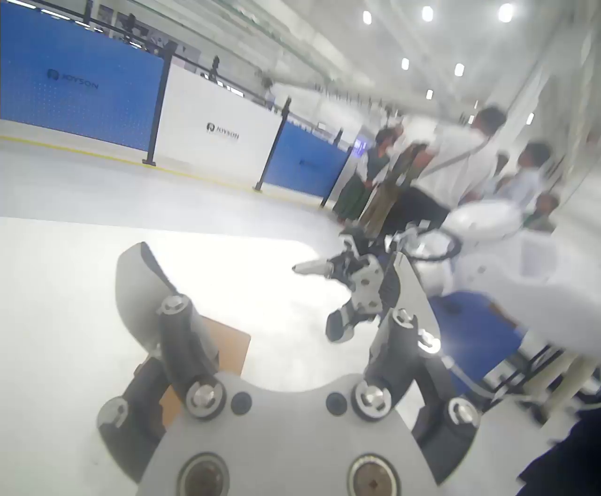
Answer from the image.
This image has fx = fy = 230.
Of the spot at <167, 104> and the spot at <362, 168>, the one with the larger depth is the spot at <362, 168>.
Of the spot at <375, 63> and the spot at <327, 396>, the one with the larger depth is the spot at <375, 63>.
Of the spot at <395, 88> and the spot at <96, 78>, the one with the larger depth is the spot at <395, 88>.
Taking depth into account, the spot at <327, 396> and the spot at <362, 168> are 3.7 metres apart.
